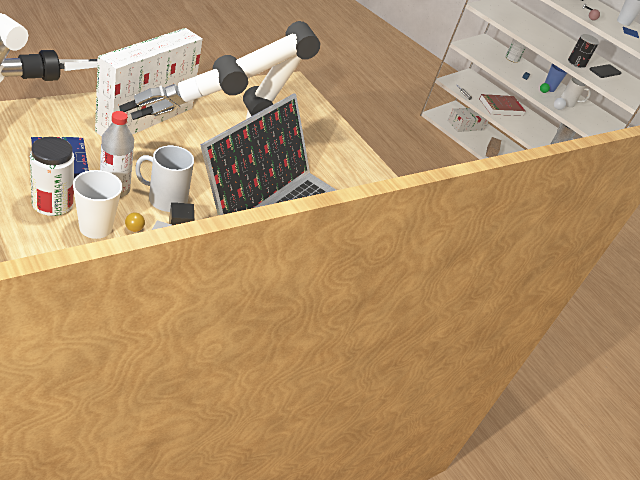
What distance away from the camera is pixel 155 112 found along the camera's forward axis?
156.4 cm

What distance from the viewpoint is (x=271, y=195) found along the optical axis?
1601 mm

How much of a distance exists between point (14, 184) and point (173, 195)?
32.6cm

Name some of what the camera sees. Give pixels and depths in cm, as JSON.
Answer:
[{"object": "bottle", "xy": [118, 150], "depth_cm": 141.5}, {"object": "box", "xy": [143, 74], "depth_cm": 157.5}]

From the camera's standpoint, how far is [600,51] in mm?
3147

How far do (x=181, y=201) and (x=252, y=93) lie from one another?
334 mm

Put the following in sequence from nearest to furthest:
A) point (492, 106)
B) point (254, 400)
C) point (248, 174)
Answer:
1. point (254, 400)
2. point (248, 174)
3. point (492, 106)

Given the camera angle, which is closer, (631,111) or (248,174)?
(248,174)

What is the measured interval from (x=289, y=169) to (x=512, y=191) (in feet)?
2.485

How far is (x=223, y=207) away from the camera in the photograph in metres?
1.472

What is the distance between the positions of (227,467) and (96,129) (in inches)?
35.16

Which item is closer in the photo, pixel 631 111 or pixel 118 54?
pixel 118 54

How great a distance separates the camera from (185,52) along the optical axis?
5.419ft

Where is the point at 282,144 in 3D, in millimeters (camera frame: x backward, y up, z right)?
(-1608, 219, -86)

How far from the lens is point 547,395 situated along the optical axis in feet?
7.277

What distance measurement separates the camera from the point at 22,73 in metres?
1.595

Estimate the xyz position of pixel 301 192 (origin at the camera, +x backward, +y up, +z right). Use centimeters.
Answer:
(-164.9, 11.2, -4.3)

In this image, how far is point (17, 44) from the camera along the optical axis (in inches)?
55.92
